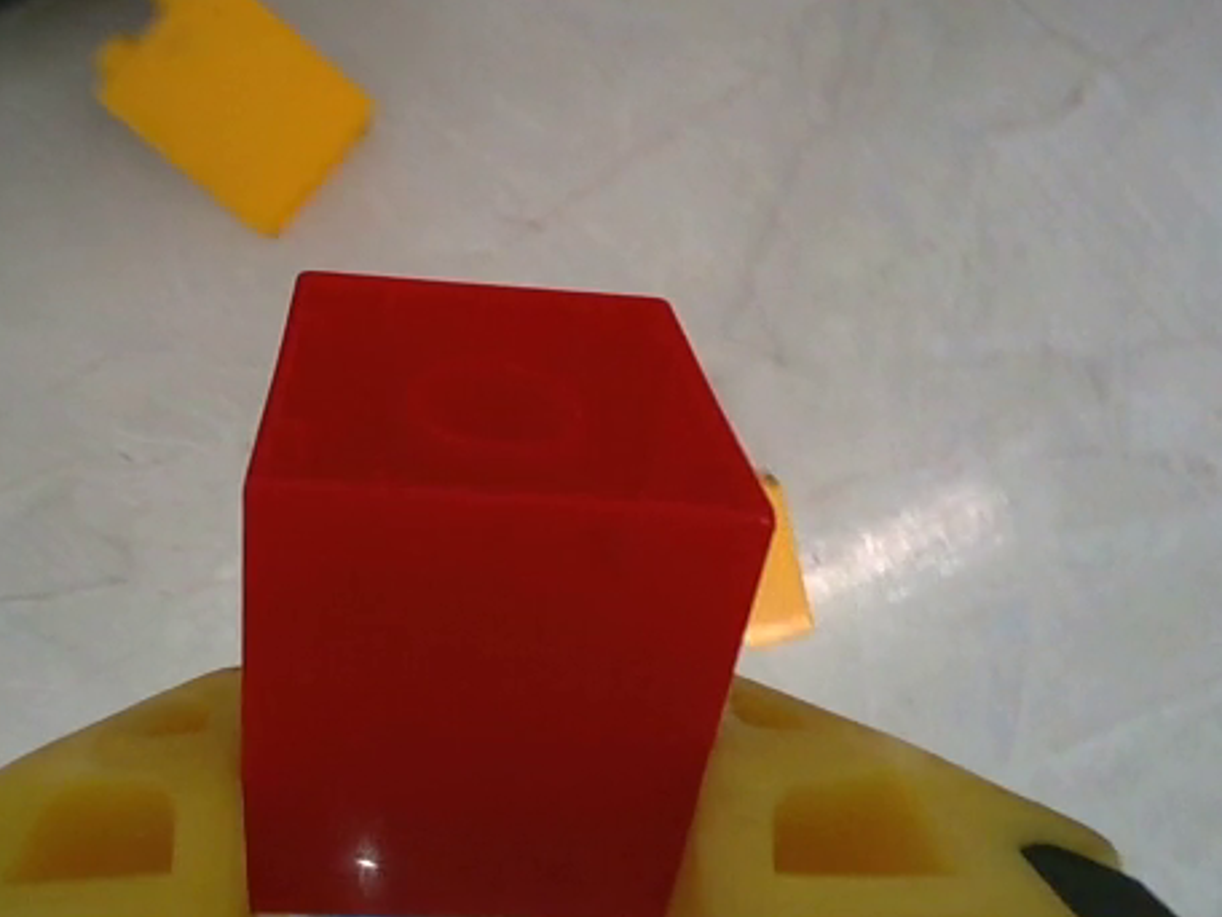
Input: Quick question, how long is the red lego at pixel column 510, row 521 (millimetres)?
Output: 46 mm
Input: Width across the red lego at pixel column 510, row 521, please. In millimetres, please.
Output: 31 mm
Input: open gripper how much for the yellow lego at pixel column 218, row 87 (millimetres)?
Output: 40 mm
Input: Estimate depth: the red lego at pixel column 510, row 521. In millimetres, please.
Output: 61 mm
